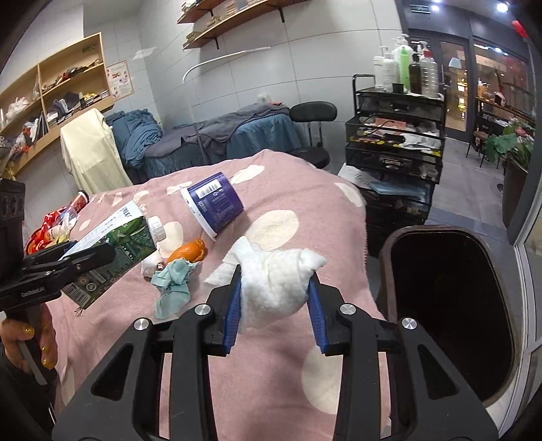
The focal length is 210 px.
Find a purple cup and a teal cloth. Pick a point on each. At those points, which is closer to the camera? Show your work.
Purple cup: pixel (213, 204), depth ~ 25.3 cm
Teal cloth: pixel (173, 282), depth ~ 22.8 cm
Depths: 22.8 < 25.3
Closer to the camera: teal cloth
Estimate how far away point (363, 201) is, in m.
0.410
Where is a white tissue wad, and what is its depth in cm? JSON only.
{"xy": [274, 282], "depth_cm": 10.5}
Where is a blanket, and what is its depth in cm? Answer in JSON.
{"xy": [305, 210], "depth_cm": 27.4}
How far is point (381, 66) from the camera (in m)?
0.600
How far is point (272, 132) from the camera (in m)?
1.107
